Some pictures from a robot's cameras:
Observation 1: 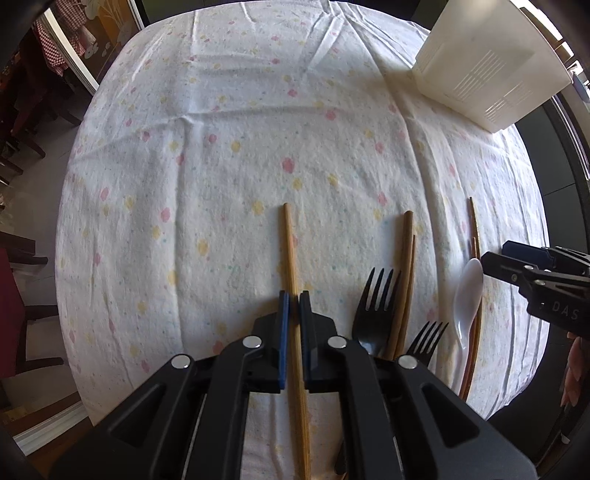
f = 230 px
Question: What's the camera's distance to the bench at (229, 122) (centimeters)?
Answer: 14.6

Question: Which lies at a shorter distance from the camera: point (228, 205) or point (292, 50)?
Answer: point (228, 205)

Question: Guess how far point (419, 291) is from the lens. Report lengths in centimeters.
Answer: 13.9

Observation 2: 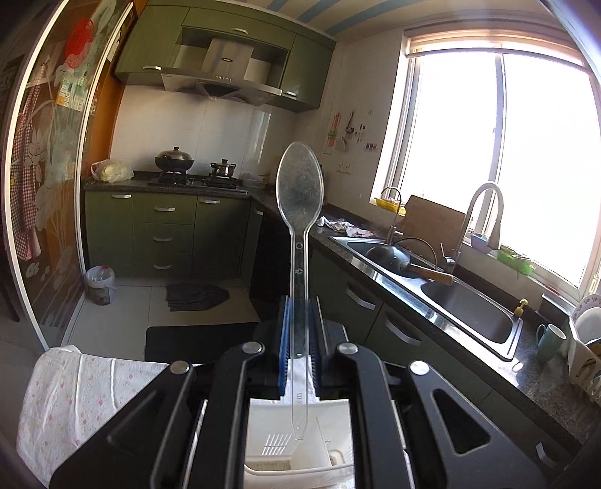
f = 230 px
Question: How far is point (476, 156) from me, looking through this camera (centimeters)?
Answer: 88.1

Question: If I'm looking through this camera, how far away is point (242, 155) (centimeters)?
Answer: 203.2

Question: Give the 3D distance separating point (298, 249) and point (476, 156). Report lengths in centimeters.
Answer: 131.1

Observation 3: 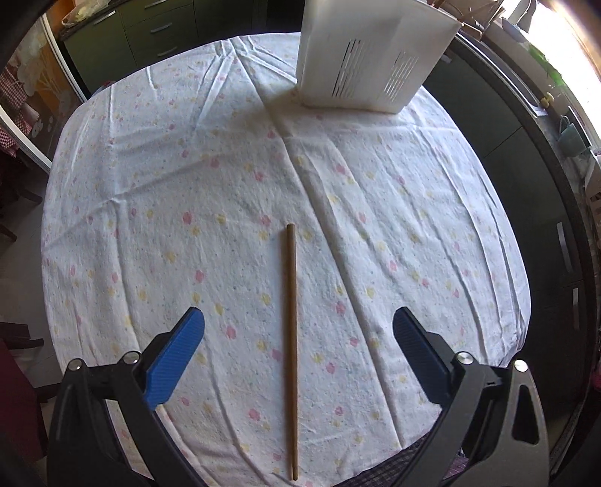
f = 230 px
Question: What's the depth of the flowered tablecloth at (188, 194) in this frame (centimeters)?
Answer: 18.4

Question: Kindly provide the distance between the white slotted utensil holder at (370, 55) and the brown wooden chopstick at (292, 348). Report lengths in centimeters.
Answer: 26.8

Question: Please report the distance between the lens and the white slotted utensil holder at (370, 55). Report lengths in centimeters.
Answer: 15.4

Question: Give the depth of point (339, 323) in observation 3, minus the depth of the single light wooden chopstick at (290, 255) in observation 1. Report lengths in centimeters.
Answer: 3.8

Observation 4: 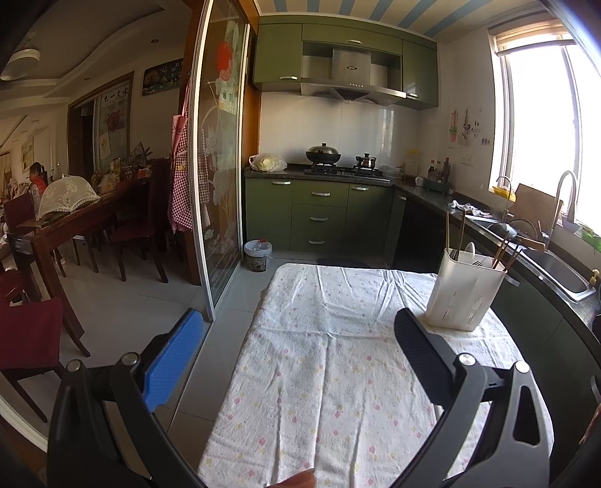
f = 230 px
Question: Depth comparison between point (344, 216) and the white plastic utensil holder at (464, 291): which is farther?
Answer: point (344, 216)

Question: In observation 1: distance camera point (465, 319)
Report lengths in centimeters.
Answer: 13.5

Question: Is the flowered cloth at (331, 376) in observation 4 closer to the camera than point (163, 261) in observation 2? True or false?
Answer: true

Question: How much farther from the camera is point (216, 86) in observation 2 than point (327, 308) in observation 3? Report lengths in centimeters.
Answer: 123.3

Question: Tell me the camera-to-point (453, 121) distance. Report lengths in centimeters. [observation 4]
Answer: 153.3

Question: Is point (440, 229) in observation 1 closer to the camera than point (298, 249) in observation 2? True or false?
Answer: false

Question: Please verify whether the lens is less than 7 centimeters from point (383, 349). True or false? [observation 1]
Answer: false

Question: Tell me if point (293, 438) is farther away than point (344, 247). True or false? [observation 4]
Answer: false

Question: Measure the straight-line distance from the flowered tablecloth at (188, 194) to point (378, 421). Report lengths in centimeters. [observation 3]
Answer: 26.3

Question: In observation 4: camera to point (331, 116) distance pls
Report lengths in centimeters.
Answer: 211.5

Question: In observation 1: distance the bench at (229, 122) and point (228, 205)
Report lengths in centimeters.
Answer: 6.6

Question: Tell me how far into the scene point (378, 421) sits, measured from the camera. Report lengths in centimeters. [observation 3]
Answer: 15.1

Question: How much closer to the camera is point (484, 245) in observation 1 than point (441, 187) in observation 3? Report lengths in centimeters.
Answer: 7.1

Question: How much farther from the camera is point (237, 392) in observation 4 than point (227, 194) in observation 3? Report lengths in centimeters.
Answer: 9.5

